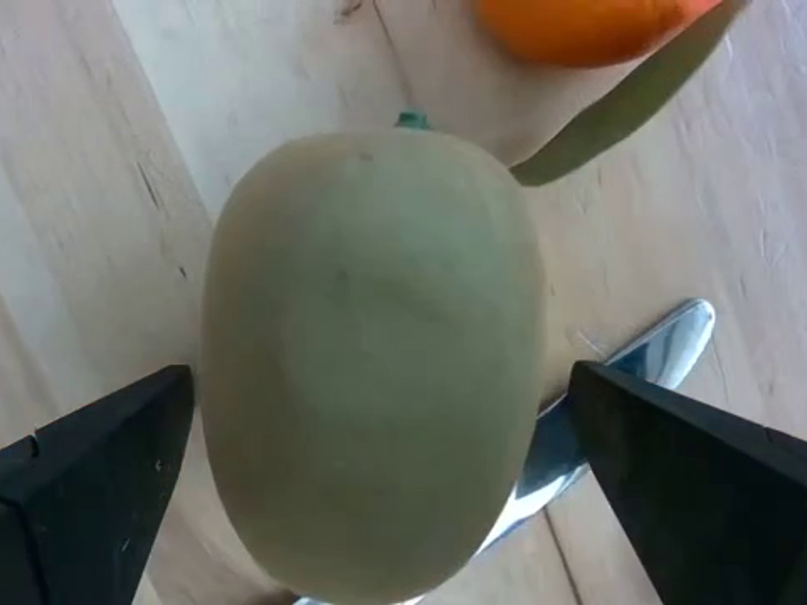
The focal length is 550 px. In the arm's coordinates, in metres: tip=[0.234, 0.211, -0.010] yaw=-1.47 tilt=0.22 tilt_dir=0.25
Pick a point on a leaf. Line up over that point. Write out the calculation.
Leaf: at (688, 52)
Spot straight below the gripper: (396, 391)
Gap right in the image ≈ 0.038 m
Gap up in the image ≈ 0.057 m
Image right, in the arm's axes = (cos(yaw), sin(yaw)) = (cos(-1.47), sin(-1.47)) = (0.101, -0.995)
Image up, in the arm's axes = (-sin(yaw), cos(yaw)) = (0.995, 0.101)
Move = gap right × image right + gap up × image up = 0.038 × (0.101, -0.995) + 0.057 × (0.995, 0.101) = (0.061, -0.032) m
Goal = tip + move = (0.234, 0.211) + (0.061, -0.032) = (0.295, 0.179) m
Distance to move = √(0.061² + (-0.032)²) = 0.069 m
Lined up already (within 0.02 m)? 0.069 ≥ 0.02, so no
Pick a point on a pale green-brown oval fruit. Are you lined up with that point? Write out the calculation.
Pale green-brown oval fruit: at (374, 291)
Spot straight below the gripper: (396, 391)
Gap right in the image ≈ -0.005 m
Gap up in the image ≈ 0.026 m
Image right, in the arm's axes = (cos(yaw), sin(yaw)) = (cos(-1.47), sin(-1.47)) = (0.101, -0.995)
Image up, in the arm's axes = (-sin(yaw), cos(yaw)) = (0.995, 0.101)
Move = gap right × image right + gap up × image up = -0.005 × (0.101, -0.995) + 0.026 × (0.995, 0.101) = (0.025, 0.008) m
Goal = tip + move = (0.234, 0.211) + (0.025, 0.008) = (0.259, 0.219) m
Distance to move = √(0.025² + 0.008²) = 0.026 m
Lined up (within 0.02 m)? 0.026 ≥ 0.02, so no
